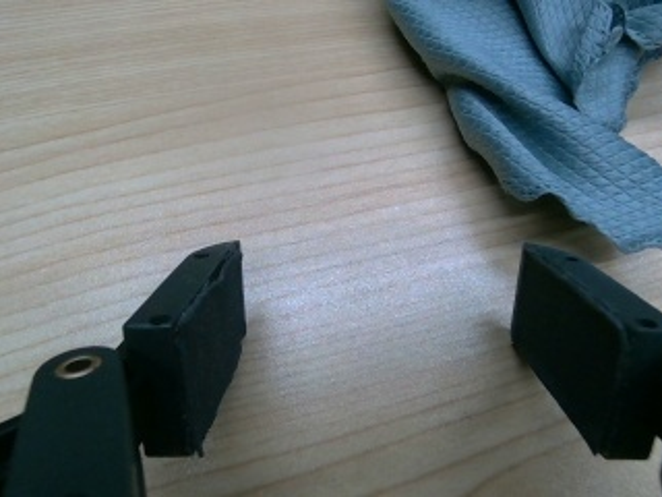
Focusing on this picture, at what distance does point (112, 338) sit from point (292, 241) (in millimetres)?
49

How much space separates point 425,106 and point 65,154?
112 millimetres

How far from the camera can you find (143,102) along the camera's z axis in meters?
0.146

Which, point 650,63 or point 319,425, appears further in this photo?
point 650,63

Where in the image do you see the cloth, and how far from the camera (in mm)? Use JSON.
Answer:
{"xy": [563, 114], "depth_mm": 113}

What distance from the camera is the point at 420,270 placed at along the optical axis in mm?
114

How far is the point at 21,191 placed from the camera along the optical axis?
128 millimetres

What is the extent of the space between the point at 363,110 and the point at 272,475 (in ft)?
0.349

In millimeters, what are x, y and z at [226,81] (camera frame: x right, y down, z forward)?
(-35, -56, 151)

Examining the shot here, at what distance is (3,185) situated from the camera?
5.10 inches

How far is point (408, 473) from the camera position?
0.091m

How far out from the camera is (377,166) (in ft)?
0.432

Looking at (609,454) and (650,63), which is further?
(650,63)

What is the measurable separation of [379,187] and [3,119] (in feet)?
0.398

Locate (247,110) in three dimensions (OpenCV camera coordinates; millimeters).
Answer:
(-27, -44, 144)

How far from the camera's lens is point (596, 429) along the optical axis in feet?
0.221

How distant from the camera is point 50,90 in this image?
5.89 inches

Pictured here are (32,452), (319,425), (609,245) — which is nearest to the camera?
(32,452)
